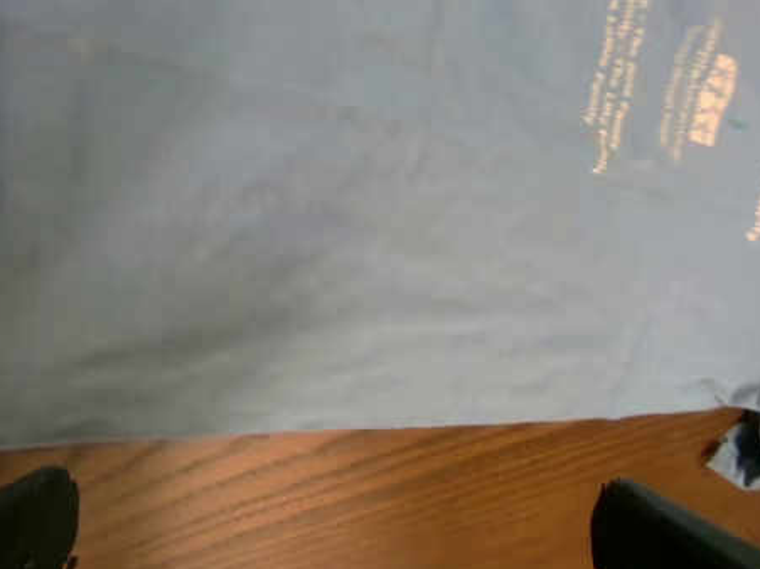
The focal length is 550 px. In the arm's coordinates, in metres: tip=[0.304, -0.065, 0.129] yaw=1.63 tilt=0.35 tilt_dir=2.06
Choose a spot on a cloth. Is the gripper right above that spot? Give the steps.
Cloth: at (324, 211)
Going straight down, the gripper lands at: (228, 284)
Offset right in the image ~ 0.040 m
Offset up in the image ~ 0.028 m
Image right, in the arm's axes = (cos(yaw), sin(yaw)) = (cos(1.63), sin(1.63)) = (-0.059, 0.998)
Image up, in the arm's axes = (-sin(yaw), cos(yaw)) = (-0.998, -0.059)
Move = offset right * image right + offset up * image up = 0.040 * (-0.059, 0.998) + 0.028 * (-0.998, -0.059) = (-0.030, 0.038) m
Target = tip + move = (0.304, -0.065) + (-0.030, 0.038) = (0.274, -0.027) m
Length of the move = sqrt((-0.030)**2 + 0.038**2) = 0.048 m
Lined up (within 0.02 m)? 0.048 >= 0.02, so no
